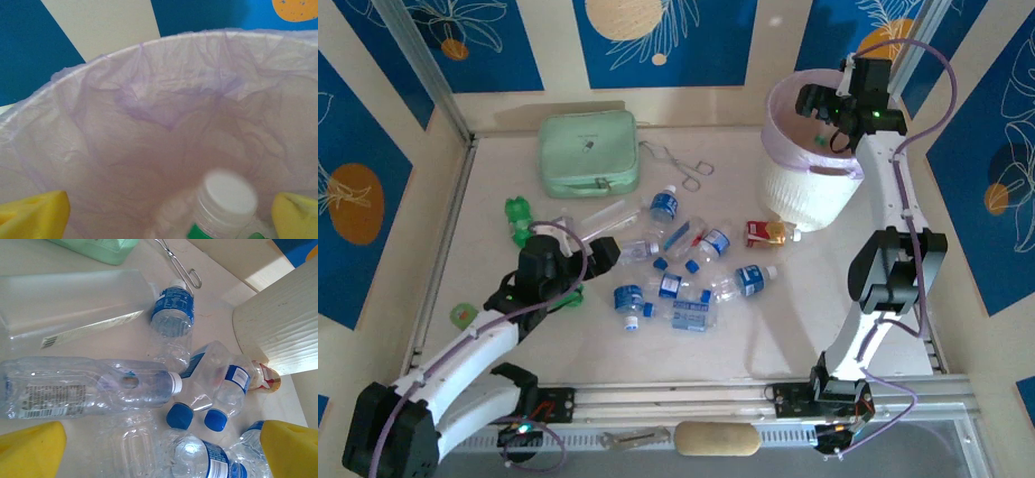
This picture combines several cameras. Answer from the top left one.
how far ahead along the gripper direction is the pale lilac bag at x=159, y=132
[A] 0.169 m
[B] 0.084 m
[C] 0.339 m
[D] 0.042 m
[B]

